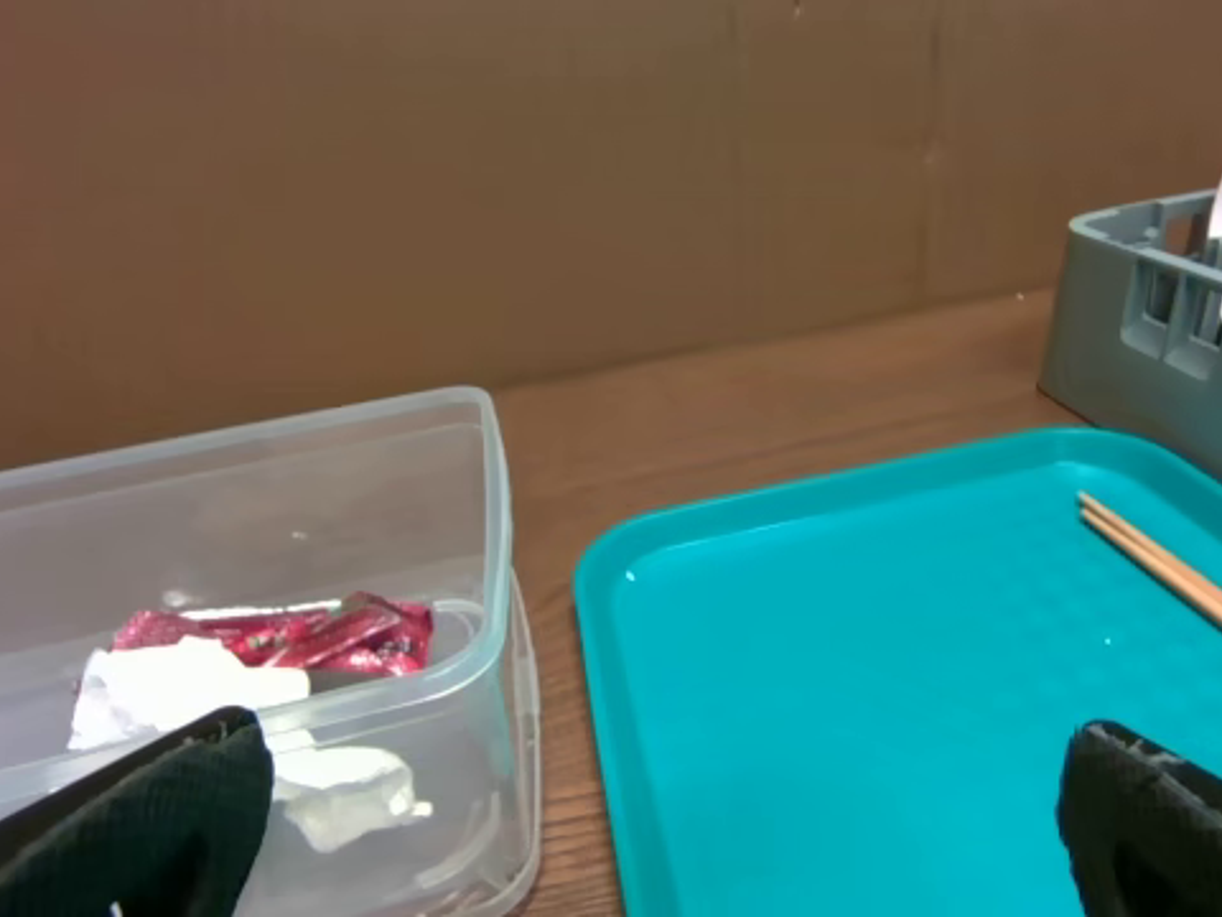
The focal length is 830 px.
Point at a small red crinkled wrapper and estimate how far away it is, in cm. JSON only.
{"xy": [370, 635], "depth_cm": 33.0}
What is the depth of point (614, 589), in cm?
38.5
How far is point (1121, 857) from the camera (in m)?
0.084
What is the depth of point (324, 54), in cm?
48.7
